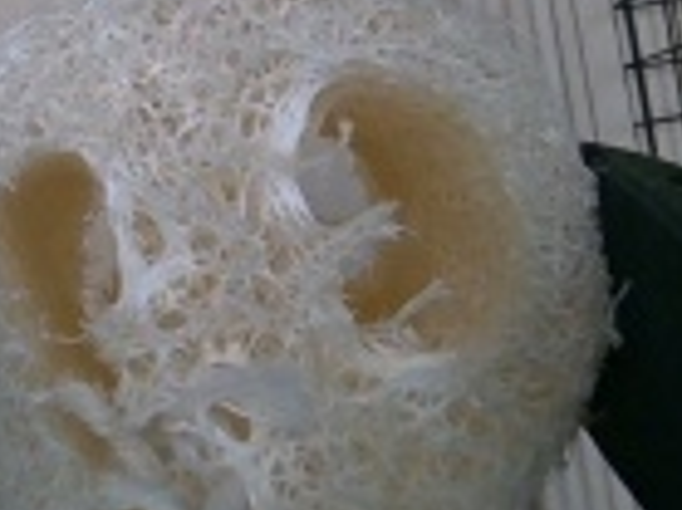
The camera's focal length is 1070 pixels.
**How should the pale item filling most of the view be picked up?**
Gently, by its outer sides

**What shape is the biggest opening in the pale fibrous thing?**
Roughly oval, with ragged edges

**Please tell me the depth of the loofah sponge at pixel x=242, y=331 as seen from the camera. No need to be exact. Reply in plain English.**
About 8 centimeters.

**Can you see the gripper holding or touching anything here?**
No gripper fingers are clearly visible, so I can't see it holding or touching anything.

